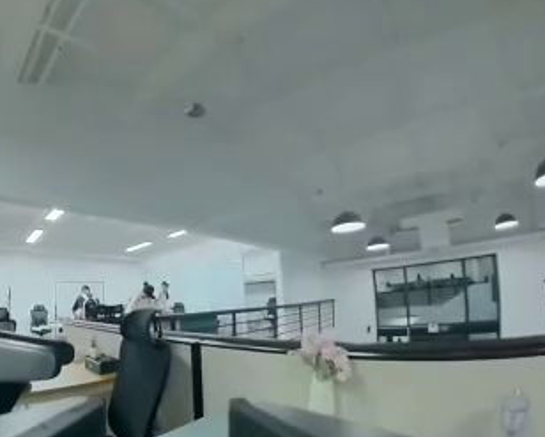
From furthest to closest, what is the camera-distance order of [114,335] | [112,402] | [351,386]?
[114,335] → [112,402] → [351,386]

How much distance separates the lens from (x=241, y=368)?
884mm

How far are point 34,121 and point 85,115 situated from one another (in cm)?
55.7

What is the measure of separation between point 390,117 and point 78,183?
4.10 meters

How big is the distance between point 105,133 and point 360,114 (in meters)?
3.26

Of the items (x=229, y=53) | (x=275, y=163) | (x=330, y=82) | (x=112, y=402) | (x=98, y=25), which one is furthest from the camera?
(x=275, y=163)

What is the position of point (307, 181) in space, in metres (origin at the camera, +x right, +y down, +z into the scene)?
(0.623, -0.665, 5.097)

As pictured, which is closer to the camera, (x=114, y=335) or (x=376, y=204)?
(x=114, y=335)

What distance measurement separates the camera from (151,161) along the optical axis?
9.622ft

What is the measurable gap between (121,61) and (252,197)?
109.12 inches

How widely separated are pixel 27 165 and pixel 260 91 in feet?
8.69

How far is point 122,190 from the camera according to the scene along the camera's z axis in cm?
259.4

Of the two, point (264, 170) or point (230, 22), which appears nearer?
point (230, 22)

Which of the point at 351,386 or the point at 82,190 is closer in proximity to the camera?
the point at 351,386

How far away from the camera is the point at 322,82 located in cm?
320.9

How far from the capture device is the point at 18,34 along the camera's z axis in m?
1.36

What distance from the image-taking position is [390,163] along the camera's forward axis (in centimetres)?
494.4

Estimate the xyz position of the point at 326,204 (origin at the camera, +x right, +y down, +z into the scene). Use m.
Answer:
(1.089, -0.289, 5.749)

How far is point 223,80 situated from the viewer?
2.88 meters

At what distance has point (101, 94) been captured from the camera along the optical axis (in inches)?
97.45

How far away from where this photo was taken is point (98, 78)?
2.29m

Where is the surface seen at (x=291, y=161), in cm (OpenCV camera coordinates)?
(31.1, -90.5, 451.8)

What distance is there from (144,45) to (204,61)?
630mm
